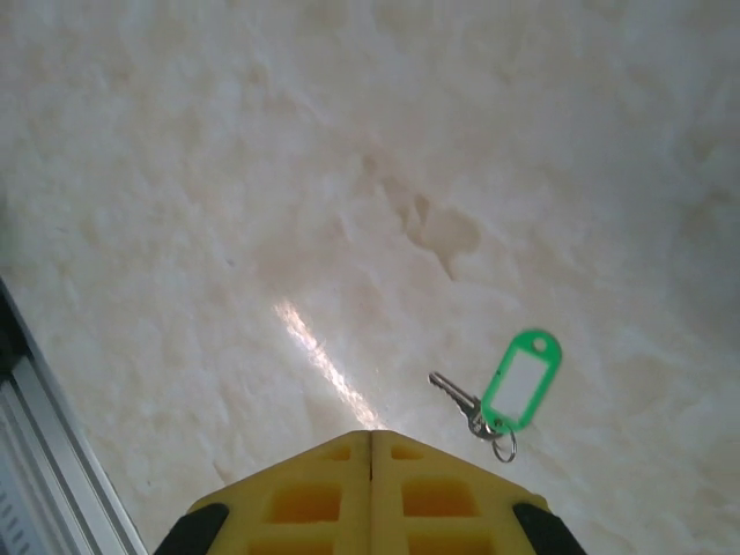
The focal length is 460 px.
Please estimate how far the green tag near column 520, row 379 lies from the key near column 457, row 397. (in centimeters) Format: JSON
Answer: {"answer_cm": 3.1}
Please estimate how far the surface at column 547, row 128 lies from the surface at column 211, row 316. (in centimeters) Format: JSON
Answer: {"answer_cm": 21.1}
Please estimate how far the surface at column 182, row 356 lies from the surface at column 445, row 400. (in centimeters) Format: JSON
Answer: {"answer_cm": 16.8}
Please estimate how far the surface at column 461, row 374 lies from the surface at column 555, row 68. (in centimeters) Format: JSON
Answer: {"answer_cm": 14.5}
What depth does the camera see the key near column 457, row 397 at in centimeters? Format: JSON
Answer: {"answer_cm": 21.5}
For this image, determine the depth of the green tag near column 520, row 379. (in centimeters) Format: JSON
Answer: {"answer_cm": 20.4}
Estimate depth: the surface at column 445, row 400. (in centimeters) Format: JSON
Answer: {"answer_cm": 21.8}
